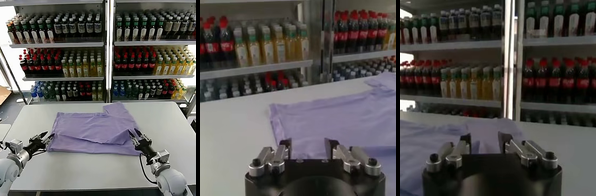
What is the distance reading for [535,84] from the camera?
1.041 meters

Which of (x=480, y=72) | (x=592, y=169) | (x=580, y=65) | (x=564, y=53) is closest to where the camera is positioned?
(x=592, y=169)

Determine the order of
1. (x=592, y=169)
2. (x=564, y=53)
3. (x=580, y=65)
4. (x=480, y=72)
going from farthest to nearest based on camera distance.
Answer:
(x=564, y=53) > (x=480, y=72) > (x=580, y=65) > (x=592, y=169)

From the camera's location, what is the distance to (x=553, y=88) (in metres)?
1.015

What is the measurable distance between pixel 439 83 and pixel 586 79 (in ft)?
2.919

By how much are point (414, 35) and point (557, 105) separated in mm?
1049

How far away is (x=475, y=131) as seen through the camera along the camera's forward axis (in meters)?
0.485

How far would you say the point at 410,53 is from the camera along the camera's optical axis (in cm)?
154.3

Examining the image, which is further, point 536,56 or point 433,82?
point 536,56

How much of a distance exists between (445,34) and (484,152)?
98.7 cm

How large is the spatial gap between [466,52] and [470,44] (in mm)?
395

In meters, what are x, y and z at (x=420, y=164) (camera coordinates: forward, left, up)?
(0.325, 0.148, -0.129)

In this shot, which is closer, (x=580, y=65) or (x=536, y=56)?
(x=580, y=65)

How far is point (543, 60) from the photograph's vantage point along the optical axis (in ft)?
3.695

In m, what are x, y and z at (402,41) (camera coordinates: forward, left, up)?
(1.232, 0.700, 0.411)

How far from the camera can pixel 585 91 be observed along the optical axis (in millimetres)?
983

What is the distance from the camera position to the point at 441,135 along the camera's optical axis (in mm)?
457

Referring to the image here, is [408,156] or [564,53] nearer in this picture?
[408,156]

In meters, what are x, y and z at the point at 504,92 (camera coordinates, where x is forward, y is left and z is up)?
(0.962, -0.033, 0.027)

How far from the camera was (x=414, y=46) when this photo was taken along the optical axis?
1162 mm

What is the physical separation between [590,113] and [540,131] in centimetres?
84.2

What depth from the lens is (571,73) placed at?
98.3 cm

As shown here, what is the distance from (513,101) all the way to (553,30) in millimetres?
447
